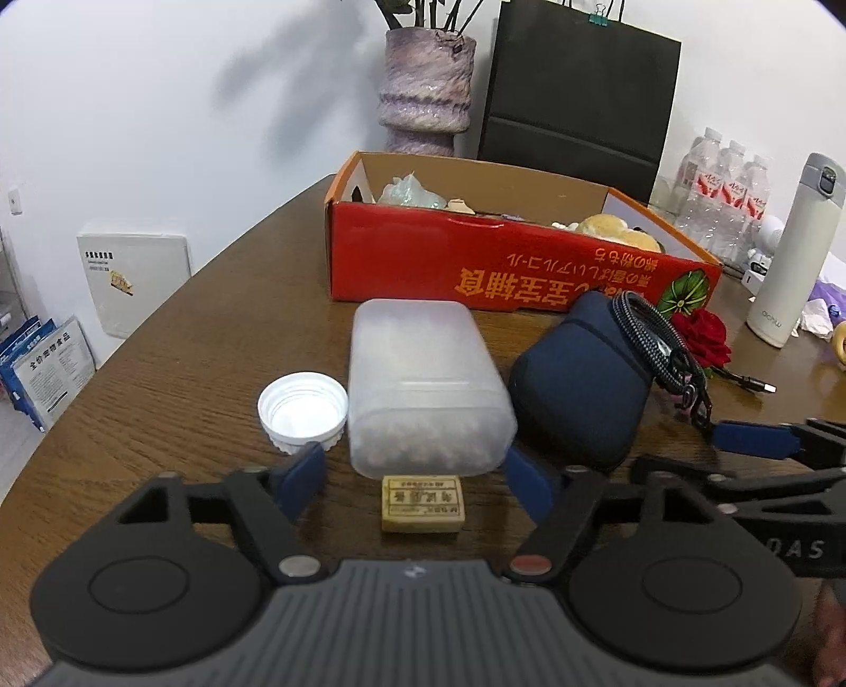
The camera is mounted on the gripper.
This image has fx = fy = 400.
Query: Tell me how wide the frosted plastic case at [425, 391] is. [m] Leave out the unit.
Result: 0.064
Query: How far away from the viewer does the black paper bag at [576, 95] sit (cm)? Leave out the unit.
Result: 41.0
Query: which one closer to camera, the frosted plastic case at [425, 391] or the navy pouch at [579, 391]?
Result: frosted plastic case
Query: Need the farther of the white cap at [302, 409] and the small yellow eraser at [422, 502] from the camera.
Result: white cap
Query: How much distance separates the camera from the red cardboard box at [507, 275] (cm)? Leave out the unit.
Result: 25.9
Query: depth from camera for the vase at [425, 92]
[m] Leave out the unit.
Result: 0.419
